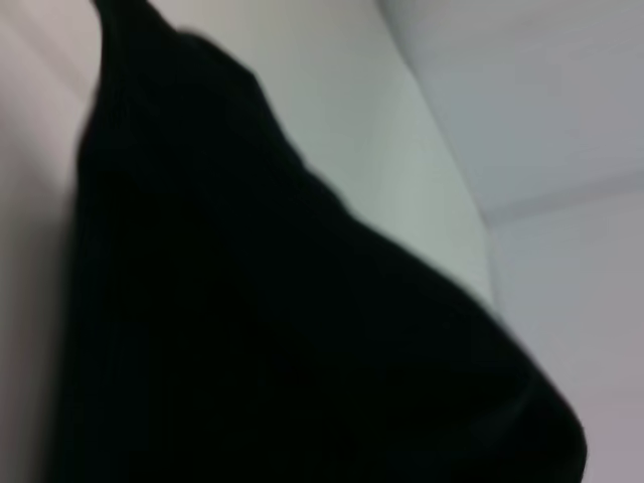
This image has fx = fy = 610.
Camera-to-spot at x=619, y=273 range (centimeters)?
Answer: 91.2
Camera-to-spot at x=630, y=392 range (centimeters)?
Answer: 82.1
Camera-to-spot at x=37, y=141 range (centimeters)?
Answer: 27.3
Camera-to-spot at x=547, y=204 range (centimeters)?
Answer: 104.1
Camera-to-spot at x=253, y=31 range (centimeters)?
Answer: 49.6
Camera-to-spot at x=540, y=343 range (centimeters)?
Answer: 92.6
